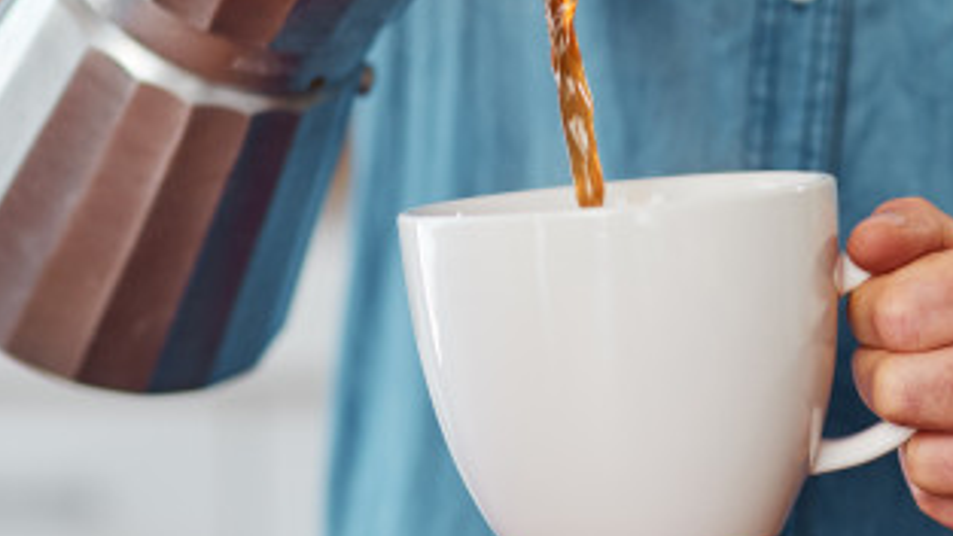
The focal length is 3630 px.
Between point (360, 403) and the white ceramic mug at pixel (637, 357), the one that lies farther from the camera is point (360, 403).
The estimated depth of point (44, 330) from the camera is 87.1 centimeters.
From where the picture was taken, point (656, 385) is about 78.2 centimeters away.
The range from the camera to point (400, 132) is 106.4 centimeters.
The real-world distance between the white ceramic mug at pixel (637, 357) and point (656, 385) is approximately 0.8 centimeters.
